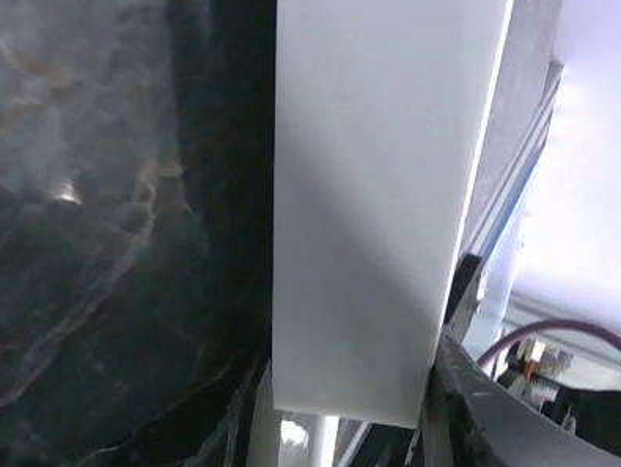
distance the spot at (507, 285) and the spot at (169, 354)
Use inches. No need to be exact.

I'd say 20 inches.

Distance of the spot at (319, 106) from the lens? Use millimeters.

Maybe 89 millimeters.

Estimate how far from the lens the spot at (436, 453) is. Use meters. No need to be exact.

About 0.11 meters.

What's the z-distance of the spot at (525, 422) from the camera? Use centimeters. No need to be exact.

8 centimeters or so.

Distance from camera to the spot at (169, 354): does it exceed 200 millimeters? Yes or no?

No

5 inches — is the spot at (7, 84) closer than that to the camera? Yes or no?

Yes

